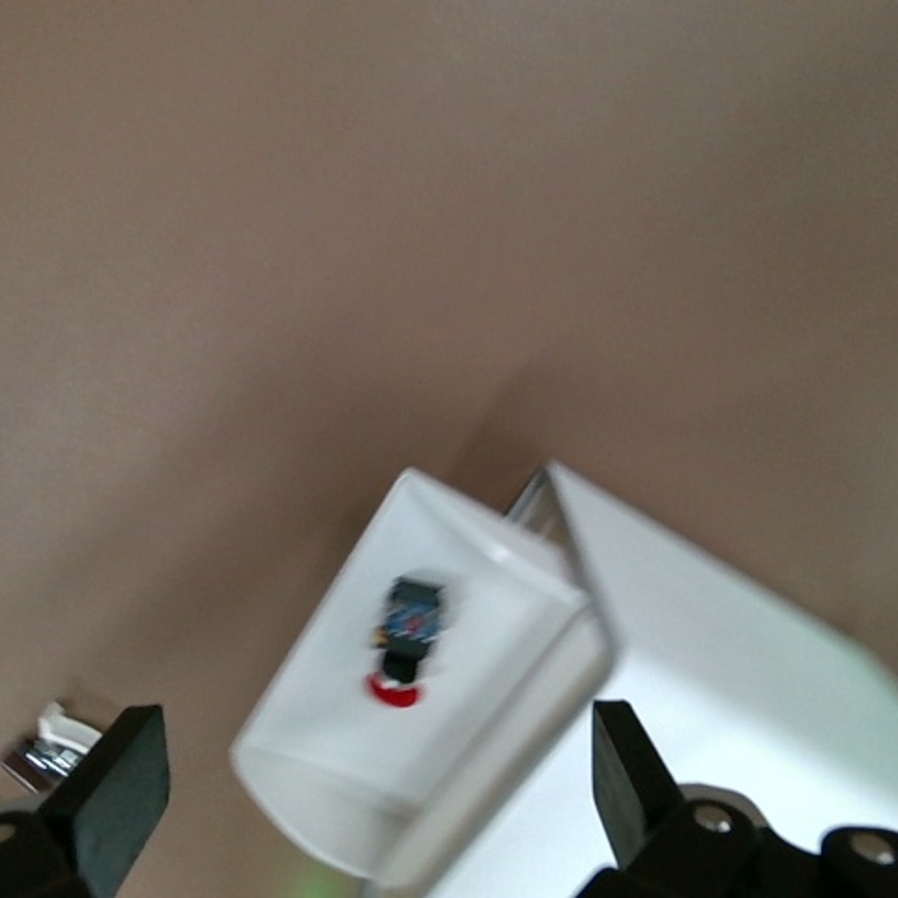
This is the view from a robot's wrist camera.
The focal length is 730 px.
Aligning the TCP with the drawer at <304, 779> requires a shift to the left.
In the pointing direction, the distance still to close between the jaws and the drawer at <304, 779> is 33.5 centimeters.
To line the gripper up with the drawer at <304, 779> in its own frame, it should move 7.5 centimeters left and 21.7 centimeters down.
